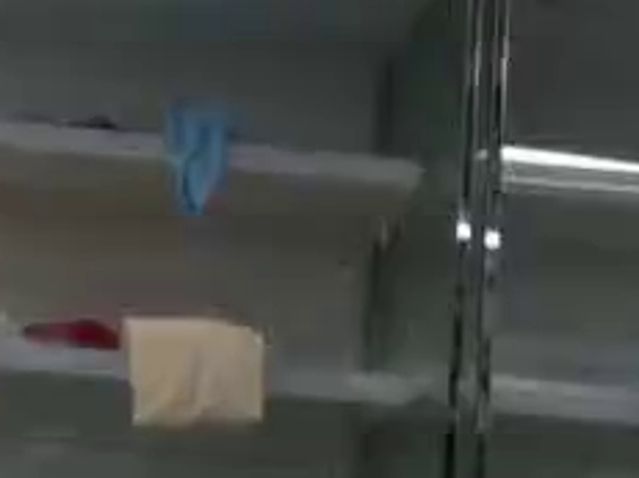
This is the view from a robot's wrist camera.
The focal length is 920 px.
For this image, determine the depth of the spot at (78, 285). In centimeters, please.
170.1 cm

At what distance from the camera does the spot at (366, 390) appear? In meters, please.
1.362 m

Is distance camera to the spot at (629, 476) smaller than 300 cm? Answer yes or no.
Yes

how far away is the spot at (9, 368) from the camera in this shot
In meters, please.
1.301 m

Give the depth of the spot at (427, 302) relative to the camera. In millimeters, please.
1403 mm

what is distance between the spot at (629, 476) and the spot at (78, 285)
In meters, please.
1.082 m

